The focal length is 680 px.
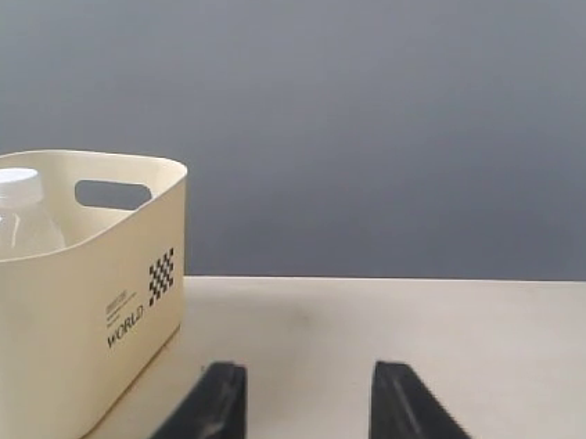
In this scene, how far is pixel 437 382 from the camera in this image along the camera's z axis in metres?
0.544

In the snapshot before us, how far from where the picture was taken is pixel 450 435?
0.091 metres

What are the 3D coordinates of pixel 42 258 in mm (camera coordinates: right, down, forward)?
(-146, 23, 405)

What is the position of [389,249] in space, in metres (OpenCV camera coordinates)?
(0.147, 0.046, 1.028)

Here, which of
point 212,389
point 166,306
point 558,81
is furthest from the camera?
point 558,81

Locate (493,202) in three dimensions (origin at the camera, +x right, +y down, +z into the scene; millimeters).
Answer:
(296, -24, 997)

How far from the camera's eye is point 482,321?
2.110 ft

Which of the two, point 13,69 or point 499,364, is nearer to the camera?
point 499,364

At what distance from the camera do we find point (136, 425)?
0.491m

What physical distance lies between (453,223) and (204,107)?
0.401 m

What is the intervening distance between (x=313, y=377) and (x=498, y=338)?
18.0cm

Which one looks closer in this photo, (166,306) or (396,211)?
(166,306)

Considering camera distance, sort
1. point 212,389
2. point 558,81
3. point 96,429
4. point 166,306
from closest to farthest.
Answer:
point 212,389, point 96,429, point 166,306, point 558,81

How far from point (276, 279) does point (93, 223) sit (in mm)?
198

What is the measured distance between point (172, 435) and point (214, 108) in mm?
896

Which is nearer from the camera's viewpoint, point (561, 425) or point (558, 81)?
point (561, 425)

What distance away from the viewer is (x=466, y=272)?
103.6 cm

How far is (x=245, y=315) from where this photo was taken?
653 millimetres

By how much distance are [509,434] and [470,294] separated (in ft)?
0.756

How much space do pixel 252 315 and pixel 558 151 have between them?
1.830 feet

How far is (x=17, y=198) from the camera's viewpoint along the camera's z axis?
50.1cm

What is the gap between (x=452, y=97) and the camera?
94.5 centimetres

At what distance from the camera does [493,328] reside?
2.072 ft
